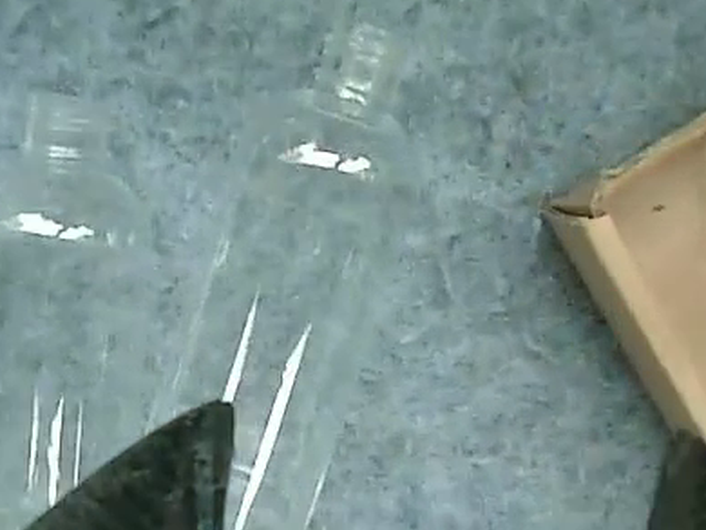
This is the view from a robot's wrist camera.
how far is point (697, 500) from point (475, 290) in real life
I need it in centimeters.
It's about 10.4 centimeters.

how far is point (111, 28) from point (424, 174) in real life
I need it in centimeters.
It's about 8.3 centimeters.

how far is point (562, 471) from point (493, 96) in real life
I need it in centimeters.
It's about 9.3 centimeters.

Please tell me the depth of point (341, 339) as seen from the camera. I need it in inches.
7.9 inches or so.

